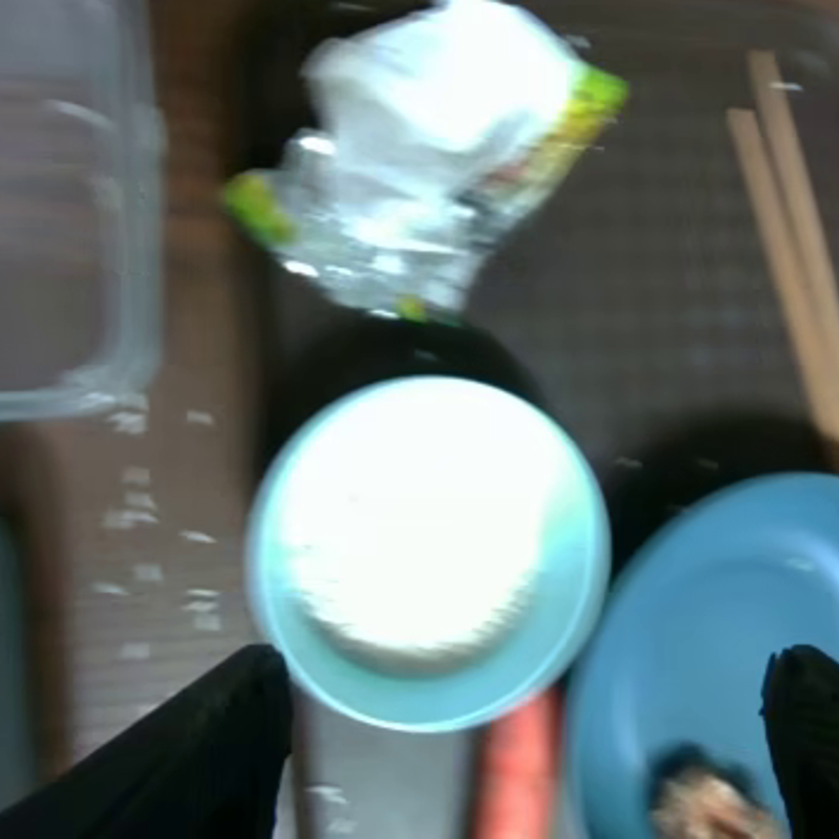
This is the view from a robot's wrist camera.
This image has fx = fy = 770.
**Question:** What is the lateral distance, with direction, from the gripper tips to the large blue dish at pixel x=799, y=562 (mm)?
**Answer:** 123 right

**Question:** gripper pushed 100 millimeters where it points... still short of the large blue dish at pixel x=799, y=562?
**Answer:** Yes.

